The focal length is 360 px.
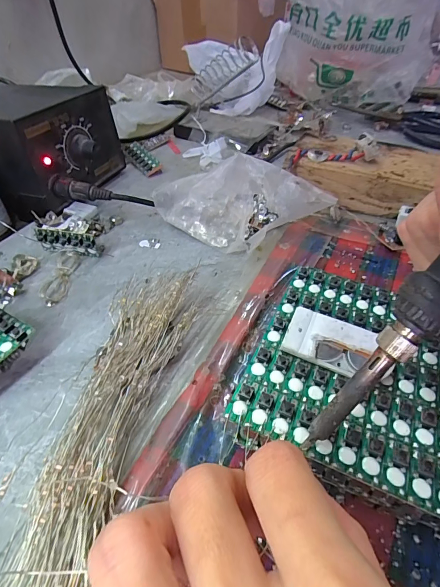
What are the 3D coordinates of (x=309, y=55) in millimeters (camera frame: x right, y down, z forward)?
(126, -335, 490)

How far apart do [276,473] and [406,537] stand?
0.324 feet

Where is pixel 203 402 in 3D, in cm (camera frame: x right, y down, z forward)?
(-0.8, 5.7, 19.0)

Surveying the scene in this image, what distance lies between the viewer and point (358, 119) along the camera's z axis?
20.38 inches

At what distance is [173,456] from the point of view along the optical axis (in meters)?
0.170

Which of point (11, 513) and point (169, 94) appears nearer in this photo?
point (11, 513)

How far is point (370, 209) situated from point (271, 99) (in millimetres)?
332

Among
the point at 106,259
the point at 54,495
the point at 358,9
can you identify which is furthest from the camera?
the point at 358,9

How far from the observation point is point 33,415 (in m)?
0.191

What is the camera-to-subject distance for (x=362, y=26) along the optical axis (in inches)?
17.53

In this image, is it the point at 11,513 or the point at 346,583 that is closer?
the point at 346,583

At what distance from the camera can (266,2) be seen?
2.123 feet

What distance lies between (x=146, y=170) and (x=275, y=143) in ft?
0.570

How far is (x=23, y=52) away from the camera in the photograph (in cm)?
49.9

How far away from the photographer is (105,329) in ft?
0.763

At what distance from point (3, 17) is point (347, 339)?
580 mm

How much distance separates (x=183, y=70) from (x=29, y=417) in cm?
75.2

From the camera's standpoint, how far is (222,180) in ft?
0.948

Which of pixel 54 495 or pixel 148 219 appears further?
pixel 148 219

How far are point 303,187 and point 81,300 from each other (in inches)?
7.26

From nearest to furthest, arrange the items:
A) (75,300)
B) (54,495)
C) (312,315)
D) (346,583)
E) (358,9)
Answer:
1. (346,583)
2. (54,495)
3. (312,315)
4. (75,300)
5. (358,9)

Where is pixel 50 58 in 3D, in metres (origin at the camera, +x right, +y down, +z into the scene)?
(-0.250, -0.347, 0.534)

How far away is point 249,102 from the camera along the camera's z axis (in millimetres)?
513
